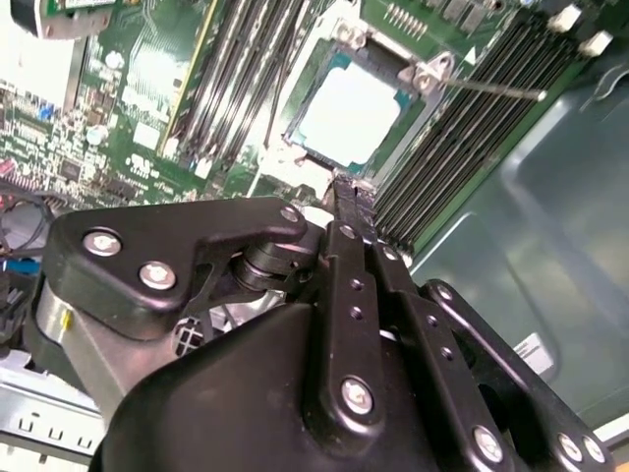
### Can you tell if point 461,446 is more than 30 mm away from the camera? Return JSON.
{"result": true}

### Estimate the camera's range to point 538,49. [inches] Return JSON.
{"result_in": 7.4}

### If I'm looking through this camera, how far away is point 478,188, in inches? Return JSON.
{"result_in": 9.3}

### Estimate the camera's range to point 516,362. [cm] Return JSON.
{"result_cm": 10.0}

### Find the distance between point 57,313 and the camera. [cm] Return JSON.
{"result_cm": 7.1}

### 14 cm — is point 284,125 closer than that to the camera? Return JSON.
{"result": false}

